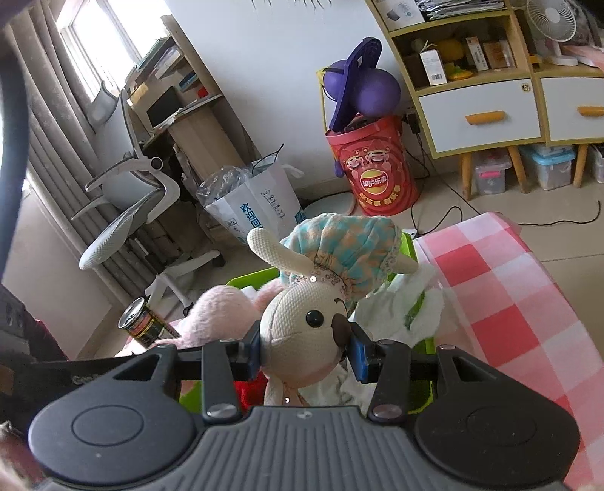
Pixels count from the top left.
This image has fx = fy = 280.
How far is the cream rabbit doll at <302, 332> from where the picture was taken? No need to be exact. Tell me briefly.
About 11 centimeters.

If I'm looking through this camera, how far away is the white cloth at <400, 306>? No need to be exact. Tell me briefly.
Approximately 21 centimeters.

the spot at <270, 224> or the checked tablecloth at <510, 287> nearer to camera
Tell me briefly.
I'd say the checked tablecloth at <510, 287>.

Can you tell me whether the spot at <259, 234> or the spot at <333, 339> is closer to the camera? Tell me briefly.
Closer: the spot at <333, 339>

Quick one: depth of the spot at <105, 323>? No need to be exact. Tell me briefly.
The camera is 143 centimeters from the spot at <105, 323>.

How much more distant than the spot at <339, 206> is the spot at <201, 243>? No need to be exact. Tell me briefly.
I'd say 46 centimeters.

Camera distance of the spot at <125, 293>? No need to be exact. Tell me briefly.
The spot at <125, 293> sits about 142 centimeters away.

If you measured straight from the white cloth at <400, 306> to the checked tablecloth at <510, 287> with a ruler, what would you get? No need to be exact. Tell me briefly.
Around 14 centimeters, point to point.

